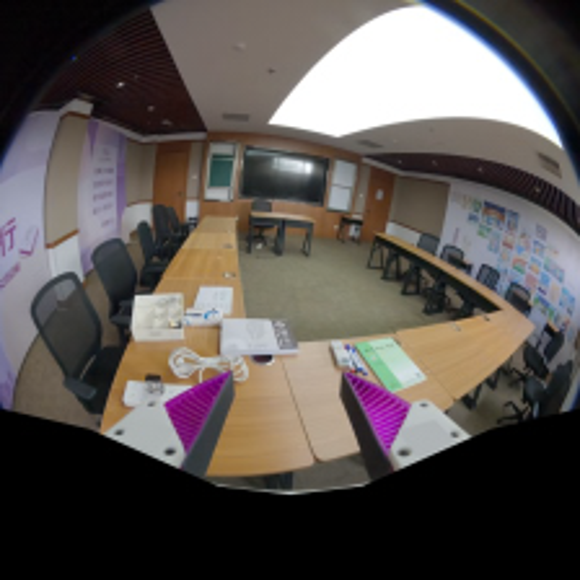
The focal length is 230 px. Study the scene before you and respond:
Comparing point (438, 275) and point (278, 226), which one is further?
point (278, 226)

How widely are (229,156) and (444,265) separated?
16.701ft

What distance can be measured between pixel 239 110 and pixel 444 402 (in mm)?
4237

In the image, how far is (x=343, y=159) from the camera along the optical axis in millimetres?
5399

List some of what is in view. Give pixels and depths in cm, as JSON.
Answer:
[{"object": "long wooden table", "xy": [286, 389], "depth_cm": 65.3}, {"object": "charger", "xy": [255, 337], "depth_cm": 82.5}, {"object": "greenish booklet", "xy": [384, 363], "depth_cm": 79.5}]

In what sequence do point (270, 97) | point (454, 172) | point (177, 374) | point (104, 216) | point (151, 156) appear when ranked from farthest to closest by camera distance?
point (151, 156) → point (454, 172) → point (104, 216) → point (270, 97) → point (177, 374)

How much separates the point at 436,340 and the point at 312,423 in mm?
836

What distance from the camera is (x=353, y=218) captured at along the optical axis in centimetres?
599.2

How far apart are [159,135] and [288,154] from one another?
3.385 metres

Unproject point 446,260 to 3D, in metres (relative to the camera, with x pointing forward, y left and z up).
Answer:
(3.416, -2.872, 0.532)

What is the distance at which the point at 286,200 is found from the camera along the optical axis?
5.570 meters

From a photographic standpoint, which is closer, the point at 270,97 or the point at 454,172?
the point at 270,97

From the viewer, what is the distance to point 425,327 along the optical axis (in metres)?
1.094

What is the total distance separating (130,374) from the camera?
55.7cm

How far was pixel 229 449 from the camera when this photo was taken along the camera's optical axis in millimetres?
436

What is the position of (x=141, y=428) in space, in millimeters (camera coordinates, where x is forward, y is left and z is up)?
(67, 65, -61)

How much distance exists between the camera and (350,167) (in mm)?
5591

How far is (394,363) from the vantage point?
0.796 meters
